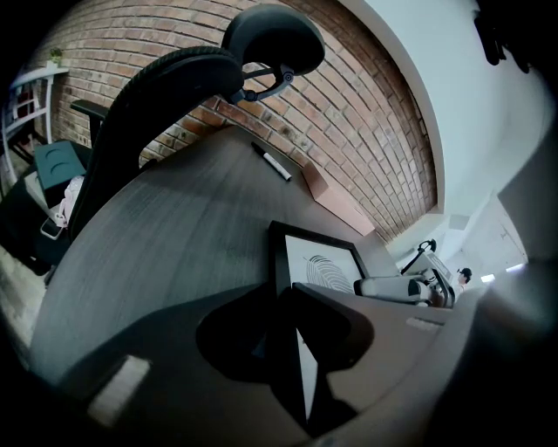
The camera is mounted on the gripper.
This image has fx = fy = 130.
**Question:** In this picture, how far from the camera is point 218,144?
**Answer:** 9.2 in

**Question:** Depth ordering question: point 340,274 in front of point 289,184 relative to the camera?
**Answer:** yep

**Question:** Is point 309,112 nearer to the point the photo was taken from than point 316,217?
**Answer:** nope

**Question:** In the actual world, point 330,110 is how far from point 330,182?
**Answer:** 12.3 in

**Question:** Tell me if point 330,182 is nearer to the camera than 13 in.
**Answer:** nope

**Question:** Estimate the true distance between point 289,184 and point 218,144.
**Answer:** 7.3 in

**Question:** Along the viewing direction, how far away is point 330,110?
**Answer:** 16.5 in

